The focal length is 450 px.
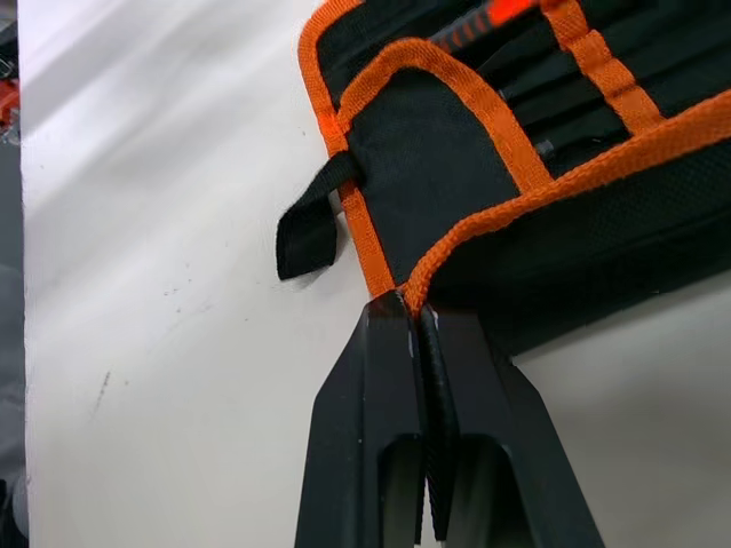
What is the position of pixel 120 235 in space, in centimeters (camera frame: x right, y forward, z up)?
(-11.6, 21.1, 1.9)

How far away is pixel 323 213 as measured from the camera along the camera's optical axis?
0.158 meters

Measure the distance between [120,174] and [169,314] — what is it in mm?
99

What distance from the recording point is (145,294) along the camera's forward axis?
18.8cm

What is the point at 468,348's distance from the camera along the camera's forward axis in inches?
2.76

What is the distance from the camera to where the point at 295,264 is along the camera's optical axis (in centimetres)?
15.6

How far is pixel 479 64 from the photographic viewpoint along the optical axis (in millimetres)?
155

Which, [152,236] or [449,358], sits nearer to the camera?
[449,358]

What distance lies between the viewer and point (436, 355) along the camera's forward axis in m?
0.071

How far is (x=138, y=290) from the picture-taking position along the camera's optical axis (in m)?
0.190

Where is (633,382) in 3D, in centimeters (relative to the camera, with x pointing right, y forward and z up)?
(6.1, 10.1, -2.5)

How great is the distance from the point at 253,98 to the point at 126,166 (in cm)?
8.0

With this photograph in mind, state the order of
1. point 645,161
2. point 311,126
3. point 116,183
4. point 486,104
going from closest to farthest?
point 645,161, point 486,104, point 311,126, point 116,183

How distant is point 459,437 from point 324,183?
11.8 cm

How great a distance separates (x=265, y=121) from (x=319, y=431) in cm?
16.7

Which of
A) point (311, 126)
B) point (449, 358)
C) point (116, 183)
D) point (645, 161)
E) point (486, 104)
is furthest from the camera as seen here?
point (116, 183)

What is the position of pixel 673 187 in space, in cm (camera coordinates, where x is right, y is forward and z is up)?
(6.8, 9.7, 1.9)

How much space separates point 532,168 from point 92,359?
0.601ft

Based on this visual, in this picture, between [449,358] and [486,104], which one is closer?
[449,358]

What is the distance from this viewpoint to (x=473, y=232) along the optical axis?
9.5 centimetres

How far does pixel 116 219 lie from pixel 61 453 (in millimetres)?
107

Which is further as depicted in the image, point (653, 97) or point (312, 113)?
point (312, 113)

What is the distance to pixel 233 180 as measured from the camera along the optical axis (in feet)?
0.633
